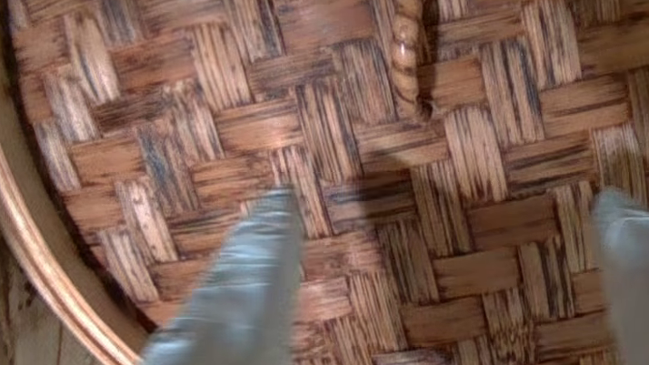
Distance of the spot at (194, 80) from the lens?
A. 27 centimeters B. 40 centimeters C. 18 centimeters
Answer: C. 18 centimeters
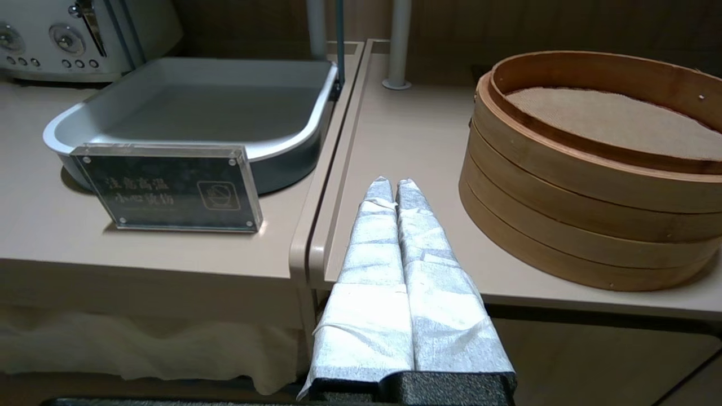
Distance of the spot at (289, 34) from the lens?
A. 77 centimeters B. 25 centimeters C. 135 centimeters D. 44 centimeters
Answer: A. 77 centimeters
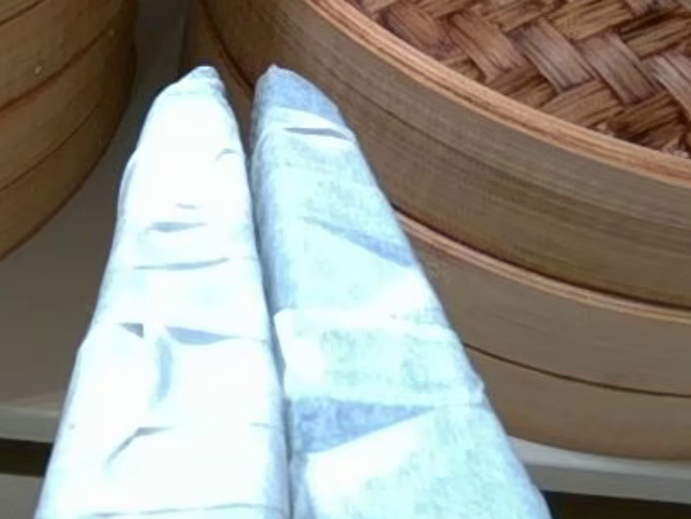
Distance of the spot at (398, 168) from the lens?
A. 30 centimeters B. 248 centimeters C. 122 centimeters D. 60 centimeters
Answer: A. 30 centimeters
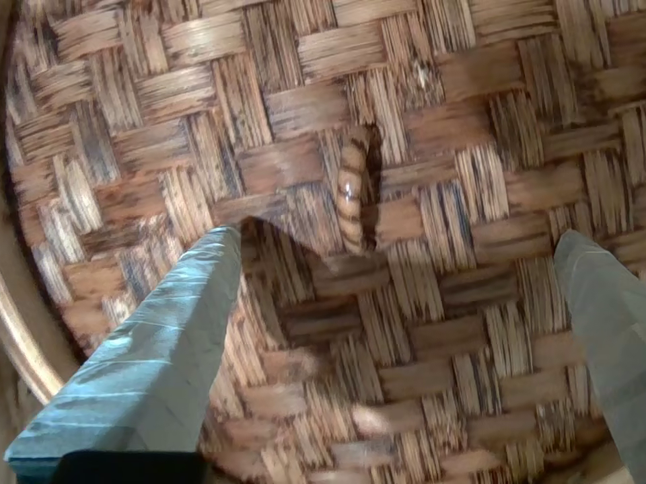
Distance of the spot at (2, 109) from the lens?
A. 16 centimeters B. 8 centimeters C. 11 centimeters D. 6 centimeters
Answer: A. 16 centimeters
